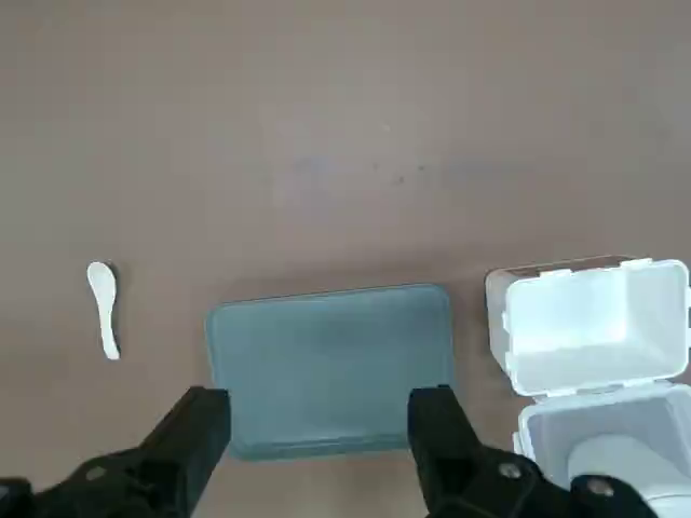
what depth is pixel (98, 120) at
Approximately 22 in.
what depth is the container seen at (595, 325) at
Approximately 24 in.
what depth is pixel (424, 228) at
Approximately 23 in.
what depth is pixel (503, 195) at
Approximately 23 in.
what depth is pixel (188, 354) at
Approximately 24 in.
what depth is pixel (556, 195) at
Approximately 23 in.
